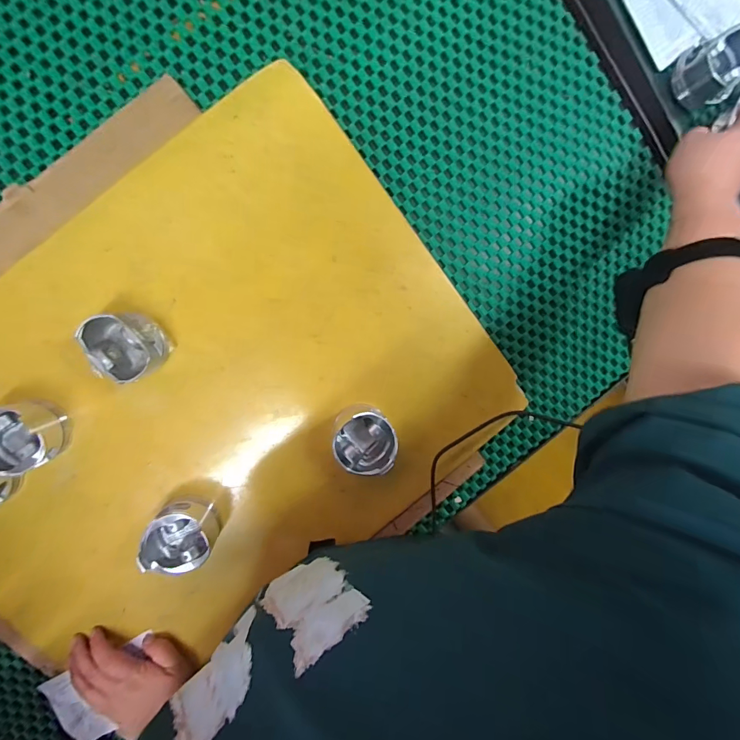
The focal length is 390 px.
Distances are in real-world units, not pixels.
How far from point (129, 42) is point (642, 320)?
22.93 inches

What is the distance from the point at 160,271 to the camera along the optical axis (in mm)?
413

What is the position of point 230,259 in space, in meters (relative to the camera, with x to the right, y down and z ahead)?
(-0.154, -0.122, 0.427)

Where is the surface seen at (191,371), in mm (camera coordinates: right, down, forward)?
(-205, 2, 444)

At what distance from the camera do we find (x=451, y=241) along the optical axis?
0.472 meters

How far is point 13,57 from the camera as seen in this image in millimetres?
391

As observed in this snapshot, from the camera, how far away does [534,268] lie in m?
0.490

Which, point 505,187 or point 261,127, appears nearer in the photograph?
point 261,127

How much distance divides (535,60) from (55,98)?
53.1 centimetres

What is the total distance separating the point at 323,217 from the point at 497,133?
0.763ft

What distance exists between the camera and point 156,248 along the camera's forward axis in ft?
1.340

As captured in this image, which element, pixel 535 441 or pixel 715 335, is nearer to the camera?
pixel 715 335

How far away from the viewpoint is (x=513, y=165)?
0.470m

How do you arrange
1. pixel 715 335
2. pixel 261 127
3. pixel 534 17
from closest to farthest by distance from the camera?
pixel 715 335
pixel 261 127
pixel 534 17

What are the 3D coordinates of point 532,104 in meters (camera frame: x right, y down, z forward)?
(0.195, -0.318, 0.465)

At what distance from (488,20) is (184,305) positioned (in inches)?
18.77

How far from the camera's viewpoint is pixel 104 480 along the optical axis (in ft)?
1.478

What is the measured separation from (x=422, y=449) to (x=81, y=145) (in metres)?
0.499

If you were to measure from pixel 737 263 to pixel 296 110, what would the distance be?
0.431 metres

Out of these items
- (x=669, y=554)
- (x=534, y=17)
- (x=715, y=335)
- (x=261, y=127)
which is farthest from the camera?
(x=534, y=17)

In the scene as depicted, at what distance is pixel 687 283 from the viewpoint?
0.326m

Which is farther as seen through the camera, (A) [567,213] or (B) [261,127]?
(A) [567,213]

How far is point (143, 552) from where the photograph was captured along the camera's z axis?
410mm
